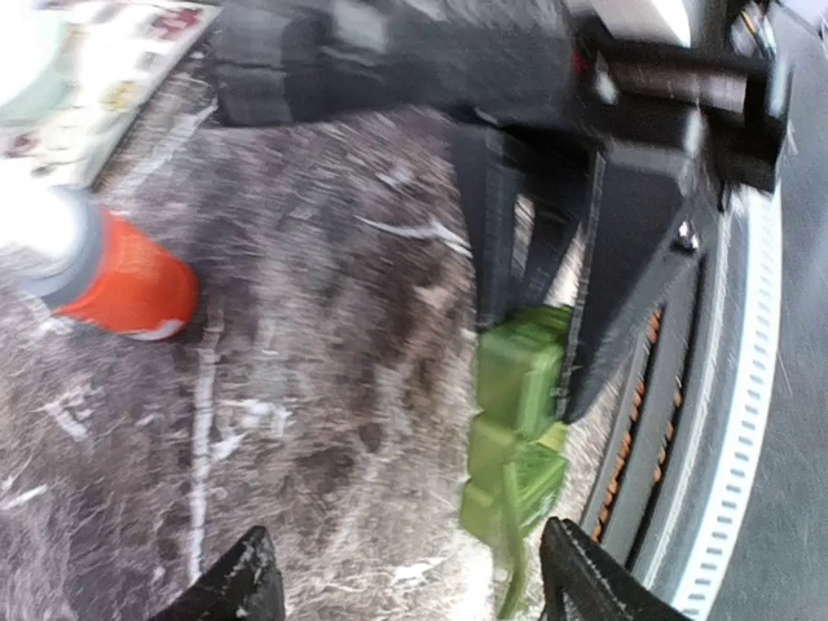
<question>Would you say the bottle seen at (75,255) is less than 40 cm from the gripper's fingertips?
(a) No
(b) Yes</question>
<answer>b</answer>
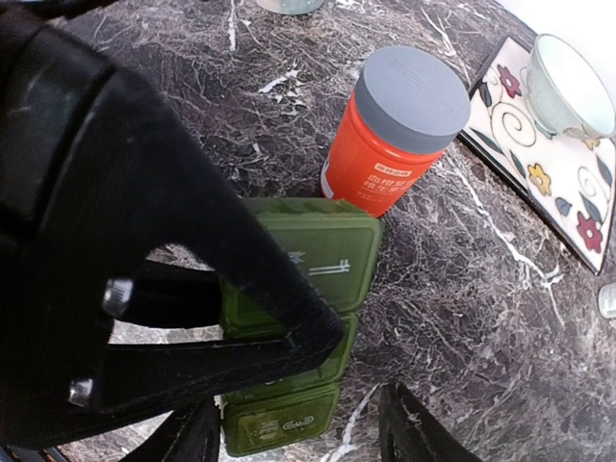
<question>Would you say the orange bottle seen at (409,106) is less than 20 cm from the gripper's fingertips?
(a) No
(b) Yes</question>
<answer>b</answer>
